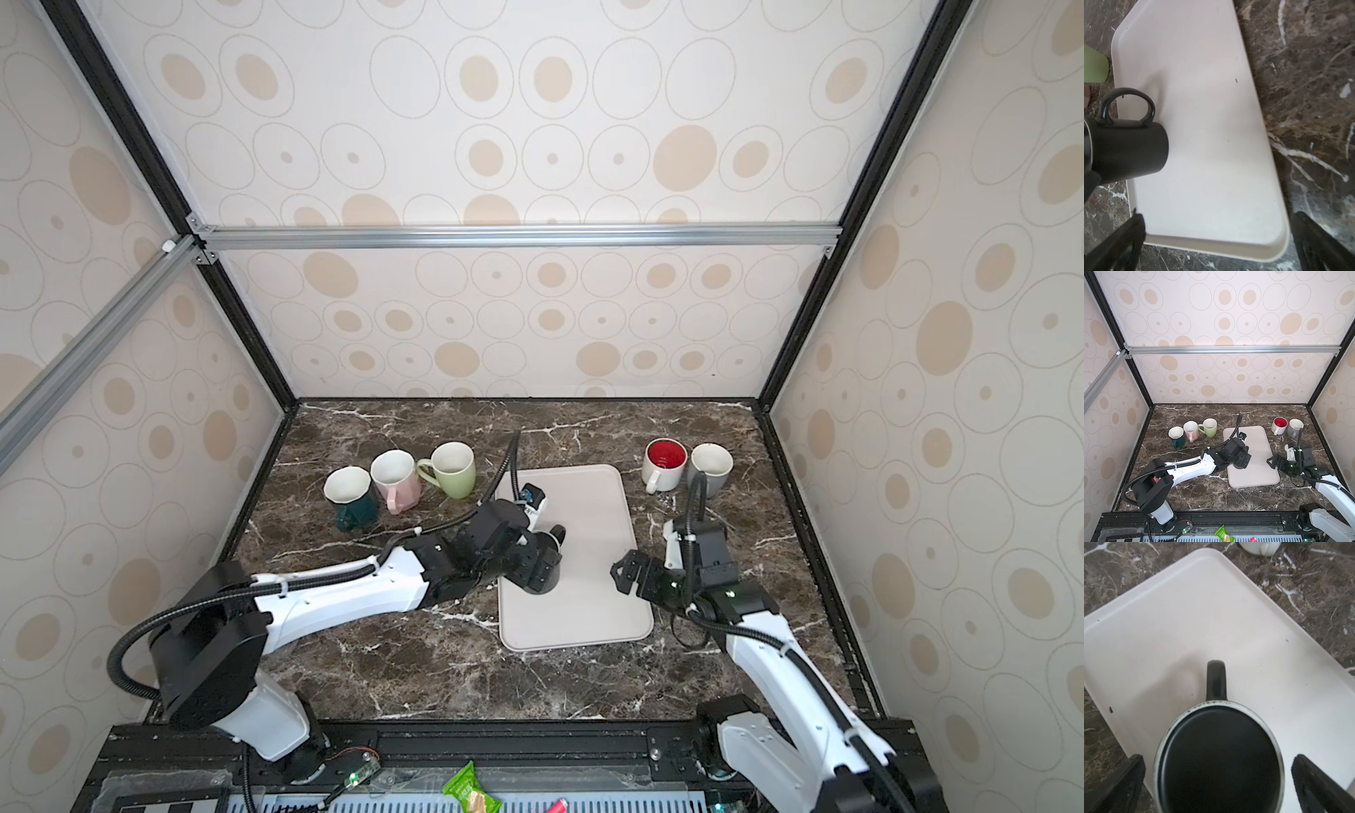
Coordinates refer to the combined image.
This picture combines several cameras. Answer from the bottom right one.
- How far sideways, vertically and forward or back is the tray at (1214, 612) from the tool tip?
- 0.002 m left, 0.067 m up, 0.191 m forward
